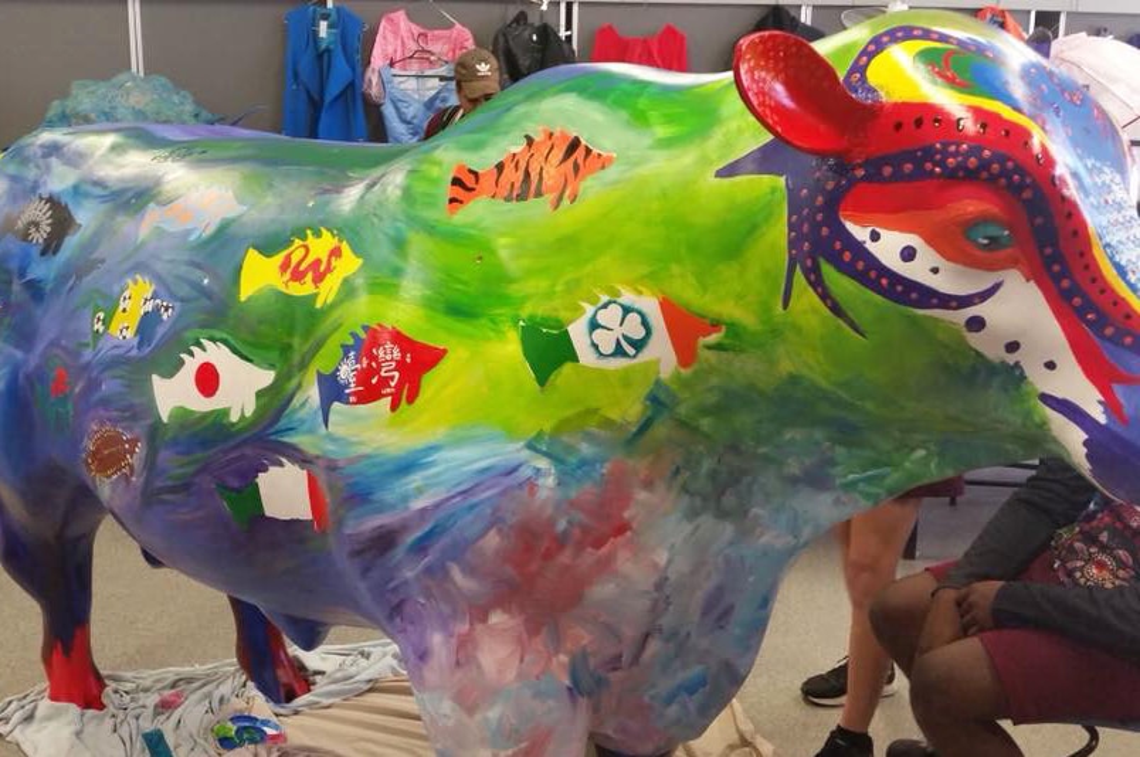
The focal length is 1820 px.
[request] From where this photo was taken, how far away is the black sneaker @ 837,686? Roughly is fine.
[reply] 444 centimetres, roughly.
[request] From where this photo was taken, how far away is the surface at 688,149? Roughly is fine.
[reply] 216 centimetres, roughly.
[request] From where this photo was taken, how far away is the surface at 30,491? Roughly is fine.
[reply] 303 centimetres, roughly.
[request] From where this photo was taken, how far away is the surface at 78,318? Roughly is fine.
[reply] 271 centimetres, roughly.
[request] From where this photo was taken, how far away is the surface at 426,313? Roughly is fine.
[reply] 230 centimetres, roughly.
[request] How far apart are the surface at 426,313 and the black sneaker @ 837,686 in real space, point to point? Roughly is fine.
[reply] Estimated: 245 centimetres.
